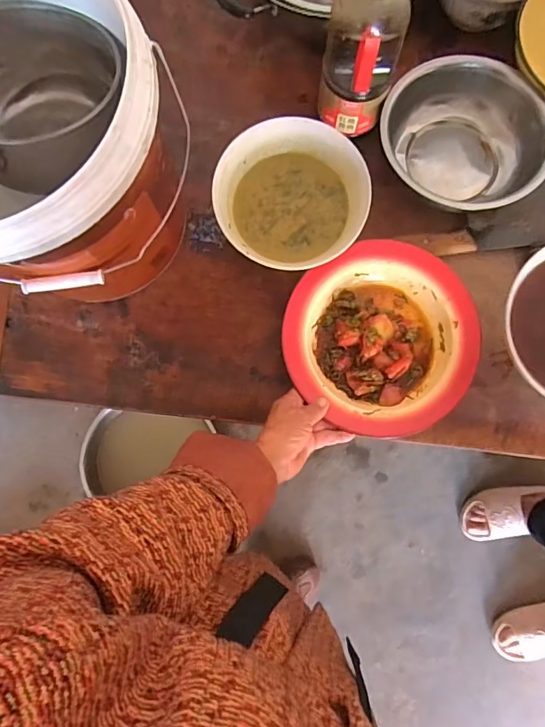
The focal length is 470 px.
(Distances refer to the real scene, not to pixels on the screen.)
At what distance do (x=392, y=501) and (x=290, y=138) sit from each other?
90.6 cm

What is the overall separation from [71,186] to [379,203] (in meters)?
0.42

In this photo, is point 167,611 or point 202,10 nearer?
point 167,611

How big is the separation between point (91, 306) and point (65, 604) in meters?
0.42

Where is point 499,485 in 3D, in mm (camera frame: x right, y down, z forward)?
(580, 312, 1195)

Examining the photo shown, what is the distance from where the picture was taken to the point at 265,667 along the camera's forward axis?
0.26 metres

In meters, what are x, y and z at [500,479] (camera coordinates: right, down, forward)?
(0.588, 0.300, 1.203)

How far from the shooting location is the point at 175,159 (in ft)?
2.02

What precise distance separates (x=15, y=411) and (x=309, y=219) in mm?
984

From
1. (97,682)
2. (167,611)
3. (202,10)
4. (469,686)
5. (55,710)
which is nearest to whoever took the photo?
(55,710)

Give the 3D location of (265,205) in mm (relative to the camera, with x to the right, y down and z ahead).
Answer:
(-9, -186, 550)

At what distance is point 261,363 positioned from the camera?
1.942 ft

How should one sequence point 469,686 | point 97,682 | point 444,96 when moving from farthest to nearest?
1. point 469,686
2. point 444,96
3. point 97,682

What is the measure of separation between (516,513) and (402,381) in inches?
28.68

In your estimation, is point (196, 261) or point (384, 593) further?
point (384, 593)

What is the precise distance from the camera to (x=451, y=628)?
1.12 metres

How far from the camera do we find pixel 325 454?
116.7 centimetres

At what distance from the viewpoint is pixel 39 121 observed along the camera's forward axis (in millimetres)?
499

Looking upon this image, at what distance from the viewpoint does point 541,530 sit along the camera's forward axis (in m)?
1.02

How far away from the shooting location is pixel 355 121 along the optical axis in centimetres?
57.6

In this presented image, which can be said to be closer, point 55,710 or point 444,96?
point 55,710

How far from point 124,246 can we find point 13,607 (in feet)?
1.08

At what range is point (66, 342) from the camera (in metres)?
0.59
